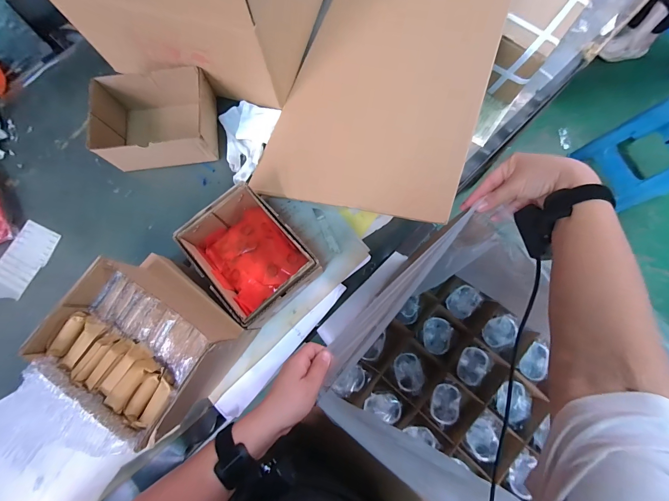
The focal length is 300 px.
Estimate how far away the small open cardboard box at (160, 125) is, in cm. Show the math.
Opposite edges: (87, 120), (216, 120)
Physical size: about 25.4 cm
Apparent size = 216 - 87 = 129 px
Distance from the camera = focal length * physical size / apparent size = 300 * 25.4 / 129 = 59.1 cm
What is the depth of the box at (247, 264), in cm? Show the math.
Opposite edges: (205, 208), (285, 302)
Physical size: about 21.7 cm
Apparent size = sqrt((285 - 205)^2 + (302 - 208)^2) = 123 px
Distance from the camera = focal length * physical size / apparent size = 300 * 21.7 / 123 = 52.9 cm
